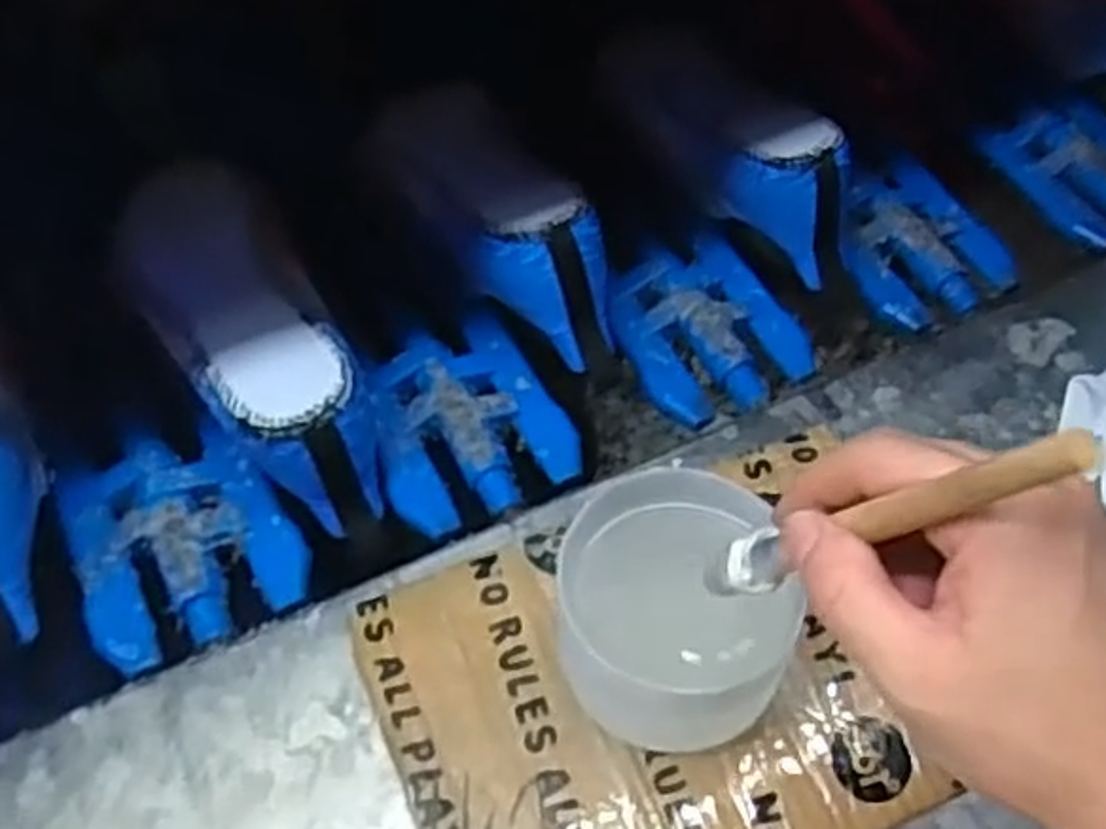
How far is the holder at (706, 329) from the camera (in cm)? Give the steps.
Edges: (654, 249), (754, 409)
Actual size across the line of sight ≈ 10.4 cm
Size in the image = √((754 - 654)² + (409 - 249)²) = 189 px
Focal length ≈ 1190 px
Distance = focal length · actual size / size in the image = 1190 · 10.4 / 189 = 65.5 cm
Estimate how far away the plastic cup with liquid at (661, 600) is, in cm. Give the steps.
Edges: (679, 467), (679, 753)
Actual size across the line of sight ≈ 11.4 cm
Size in the image = 753 - 467 = 286 px
Distance = focal length · actual size / size in the image = 1190 · 11.4 / 286 = 47.4 cm
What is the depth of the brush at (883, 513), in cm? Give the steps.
Edges: (707, 582), (1094, 439)
Actual size across the line of sight ≈ 11.6 cm
Size in the image = √((1094 - 707)² + (582 - 439)²) = 413 px
Distance = focal length · actual size / size in the image = 1190 · 11.6 / 413 = 33.4 cm
